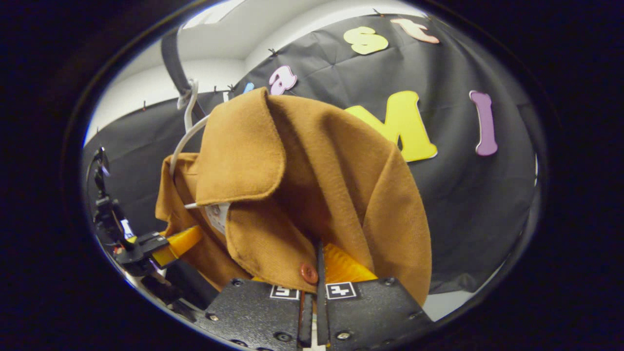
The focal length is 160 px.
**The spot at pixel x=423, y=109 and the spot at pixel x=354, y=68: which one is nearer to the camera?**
spot at pixel x=423, y=109

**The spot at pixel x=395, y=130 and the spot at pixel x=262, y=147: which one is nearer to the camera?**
spot at pixel x=262, y=147

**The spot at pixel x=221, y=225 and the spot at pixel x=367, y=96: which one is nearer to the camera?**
spot at pixel x=221, y=225

